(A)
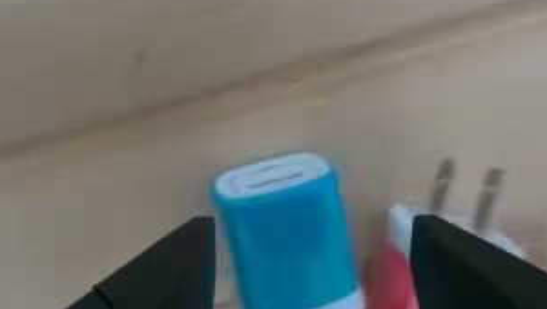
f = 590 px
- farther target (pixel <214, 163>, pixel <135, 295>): pixel <214, 163>
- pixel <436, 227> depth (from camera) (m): 0.100
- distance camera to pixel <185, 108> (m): 0.142
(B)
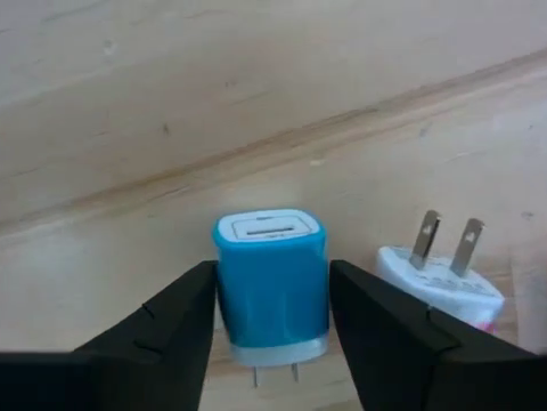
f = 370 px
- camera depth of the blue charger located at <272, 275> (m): 0.092
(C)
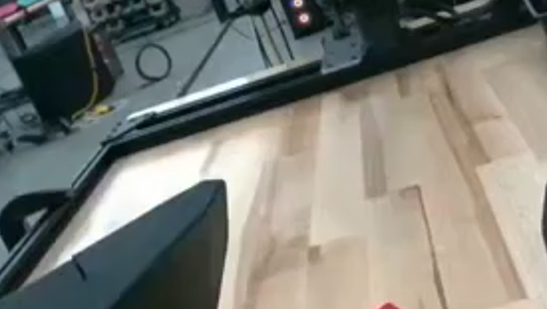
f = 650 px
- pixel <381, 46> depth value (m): 0.740
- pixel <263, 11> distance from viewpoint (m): 1.234
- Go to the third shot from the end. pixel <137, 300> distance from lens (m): 0.071
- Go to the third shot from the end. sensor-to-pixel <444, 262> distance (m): 0.092
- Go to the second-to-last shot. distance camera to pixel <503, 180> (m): 0.115
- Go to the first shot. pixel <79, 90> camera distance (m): 0.138
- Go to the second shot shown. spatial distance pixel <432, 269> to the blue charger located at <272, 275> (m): 0.048
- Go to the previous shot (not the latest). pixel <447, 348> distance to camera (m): 0.061
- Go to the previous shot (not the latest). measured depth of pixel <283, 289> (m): 0.092
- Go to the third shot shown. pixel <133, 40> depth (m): 5.518
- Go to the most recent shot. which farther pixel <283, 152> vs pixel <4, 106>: pixel <4, 106>
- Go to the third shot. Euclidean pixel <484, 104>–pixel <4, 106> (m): 5.126
